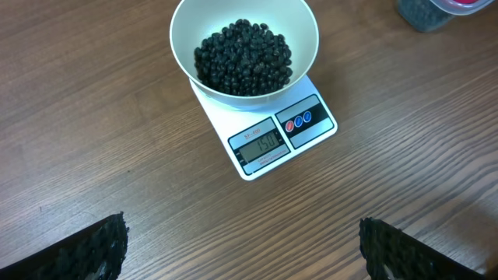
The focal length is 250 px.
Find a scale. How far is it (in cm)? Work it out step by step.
Position in the image: (267, 134)
Edges: (217, 133), (310, 82)
Apparent size = √((310 − 217)² + (133 − 82)²) = 106 px
Real size ≈ 14.8 cm
Distance from the camera = focal length × real size / apparent size = 250 × 14.8 / 106 = 34.9 cm
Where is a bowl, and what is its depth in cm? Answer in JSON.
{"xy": [203, 15], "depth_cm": 32.0}
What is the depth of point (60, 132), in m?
0.342
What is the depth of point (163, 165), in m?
0.337
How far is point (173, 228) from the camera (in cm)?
31.6
